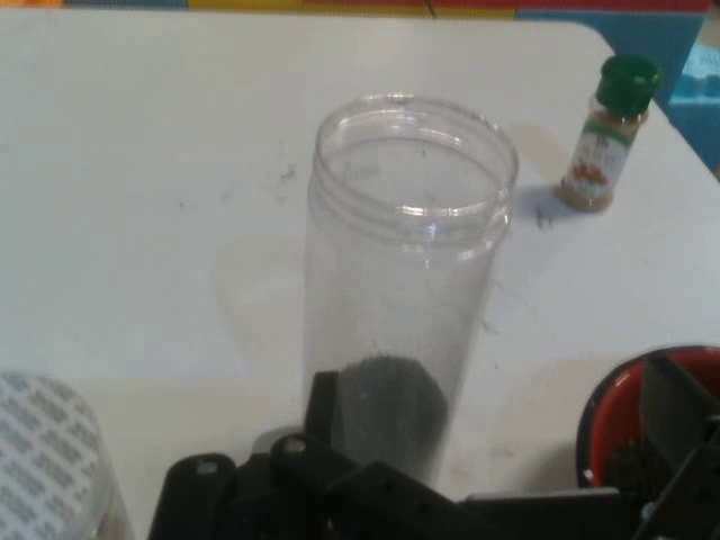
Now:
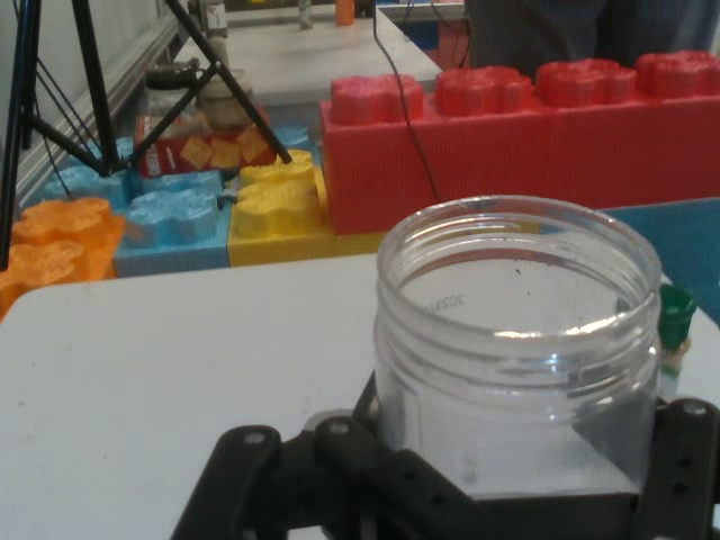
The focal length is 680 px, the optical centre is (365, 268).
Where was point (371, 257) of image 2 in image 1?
[345, 20]
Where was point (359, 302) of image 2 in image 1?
[331, 62]
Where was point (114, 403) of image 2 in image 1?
[85, 126]
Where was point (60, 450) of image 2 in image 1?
[35, 162]
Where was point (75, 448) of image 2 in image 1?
[51, 162]
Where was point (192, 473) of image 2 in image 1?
[169, 194]
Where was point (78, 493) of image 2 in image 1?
[57, 200]
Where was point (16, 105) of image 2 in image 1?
out of view
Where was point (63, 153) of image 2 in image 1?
out of view
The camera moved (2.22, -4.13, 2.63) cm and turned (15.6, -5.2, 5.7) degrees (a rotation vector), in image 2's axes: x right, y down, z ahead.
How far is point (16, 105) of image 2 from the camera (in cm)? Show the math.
Match in image 1: out of view, so can't triangulate
Estimated depth ~ 78.5 cm
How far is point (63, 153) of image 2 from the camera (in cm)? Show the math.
Match in image 1: out of view, so can't triangulate
Estimated depth ~ 115.1 cm
